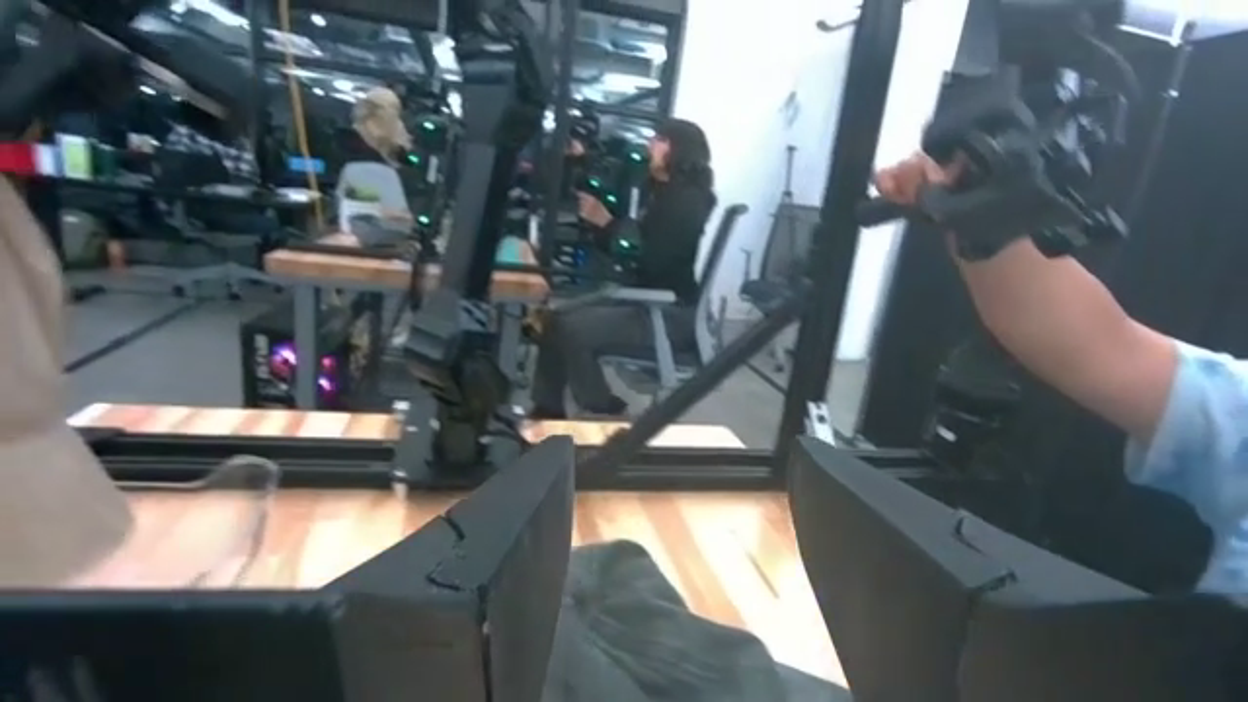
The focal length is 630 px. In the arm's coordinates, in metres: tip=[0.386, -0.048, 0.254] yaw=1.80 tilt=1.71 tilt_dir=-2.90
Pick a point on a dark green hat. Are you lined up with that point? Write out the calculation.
Dark green hat: pixel (628, 623)
Spot straight below the gripper: below the image
Offset right in the image ≈ 0.001 m
Offset up in the image ≈ 0.217 m
Image right, in the arm's axes = (cos(yaw), sin(yaw)) = (cos(1.80), sin(1.80)) = (-0.227, 0.974)
Image up, in the arm's axes = (-sin(yaw), cos(yaw)) = (-0.974, -0.227)
Move = offset right × image right + offset up × image up = 0.001 × (-0.227, 0.974) + 0.217 × (-0.974, -0.227) = (-0.212, -0.048) m
Target = tip + move = (0.386, -0.048) + (-0.212, -0.048) = (0.174, -0.096) m
Length of the move = √((-0.212)² + (-0.048)²) = 0.217 m
Lined up (within 0.02 m)? 0.217 ≥ 0.02, so no
